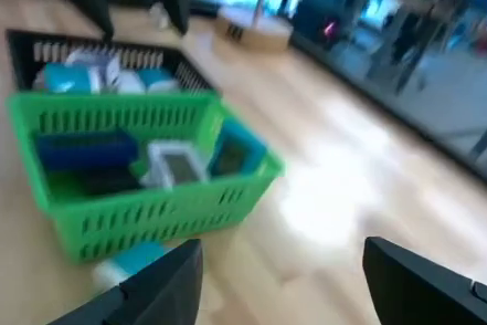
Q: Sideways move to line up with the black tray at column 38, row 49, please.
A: About 20.3 cm to the left.
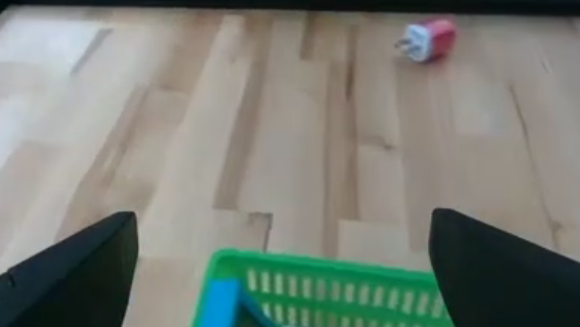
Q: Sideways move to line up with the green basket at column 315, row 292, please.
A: About 2.7 cm to the right.
